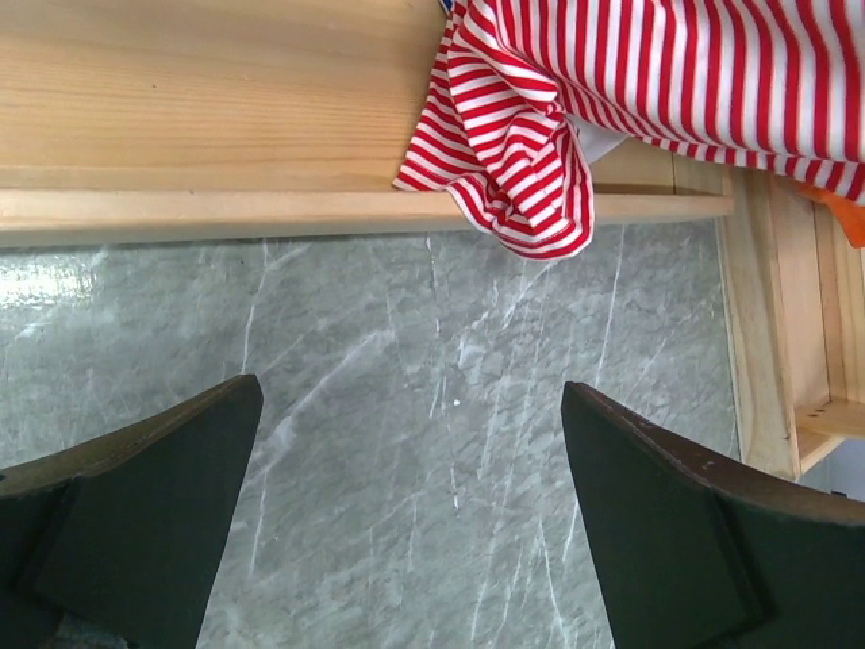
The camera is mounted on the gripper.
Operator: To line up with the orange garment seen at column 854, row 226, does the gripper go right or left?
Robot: right
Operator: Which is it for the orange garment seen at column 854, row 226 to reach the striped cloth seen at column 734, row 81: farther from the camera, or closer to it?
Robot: closer
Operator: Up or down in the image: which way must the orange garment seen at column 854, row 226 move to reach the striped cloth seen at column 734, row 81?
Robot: up
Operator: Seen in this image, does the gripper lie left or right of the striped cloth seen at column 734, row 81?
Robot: left
